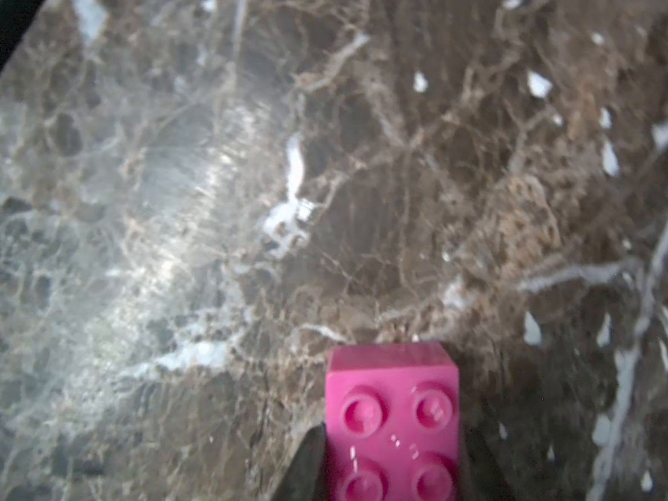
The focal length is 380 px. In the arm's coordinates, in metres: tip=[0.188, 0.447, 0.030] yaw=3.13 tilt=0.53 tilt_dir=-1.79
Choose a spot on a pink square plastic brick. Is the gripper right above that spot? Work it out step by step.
Pink square plastic brick: at (393, 384)
Spot straight below the gripper: (388, 446)
Error right in the image ≈ 0.000 m
Error up in the image ≈ 0.017 m
Image right, in the arm's axes = (cos(yaw), sin(yaw)) = (cos(3.13), sin(3.13)) = (-1.000, 0.012)
Image up, in the arm's axes = (-sin(yaw), cos(yaw)) = (-0.012, -1.000)
Move = error right · image right + error up · image up = 0.000 · (-1.000, 0.012) + 0.017 · (-0.012, -1.000) = (0.000, -0.017) m
Target = tip + move = (0.188, 0.447) + (0.000, -0.017) = (0.188, 0.430) m
Distance to move = √(0.000² + (-0.017)²) = 0.017 m
Lined up (within 0.02 m)? 0.017 < 0.02, so yes
